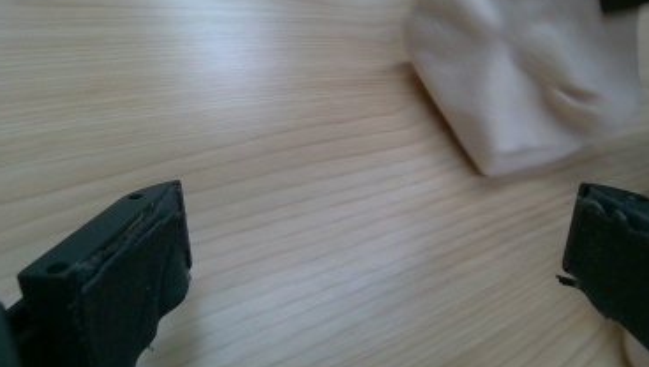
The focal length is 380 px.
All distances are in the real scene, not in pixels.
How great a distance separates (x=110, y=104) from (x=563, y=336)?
182 millimetres

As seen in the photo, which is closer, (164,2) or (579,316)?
(579,316)

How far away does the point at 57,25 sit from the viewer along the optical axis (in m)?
0.164

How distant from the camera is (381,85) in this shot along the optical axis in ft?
0.612

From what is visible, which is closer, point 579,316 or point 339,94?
point 579,316

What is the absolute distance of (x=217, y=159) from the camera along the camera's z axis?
14.0 centimetres

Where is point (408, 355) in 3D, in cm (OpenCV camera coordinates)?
(2.5, 5.1, 11.2)

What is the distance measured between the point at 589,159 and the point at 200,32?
200 millimetres

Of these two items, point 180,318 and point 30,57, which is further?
point 30,57

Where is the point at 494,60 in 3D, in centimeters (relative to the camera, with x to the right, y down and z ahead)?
(6.8, -4.9, 15.1)

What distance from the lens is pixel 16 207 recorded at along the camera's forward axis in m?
0.115

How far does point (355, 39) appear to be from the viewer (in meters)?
0.205

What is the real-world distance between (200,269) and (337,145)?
72mm

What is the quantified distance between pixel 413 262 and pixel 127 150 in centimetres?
10.6

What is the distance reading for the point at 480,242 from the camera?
14.3 centimetres

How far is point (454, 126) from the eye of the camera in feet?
0.553

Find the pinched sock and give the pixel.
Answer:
(519, 74)

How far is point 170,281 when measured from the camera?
83 mm
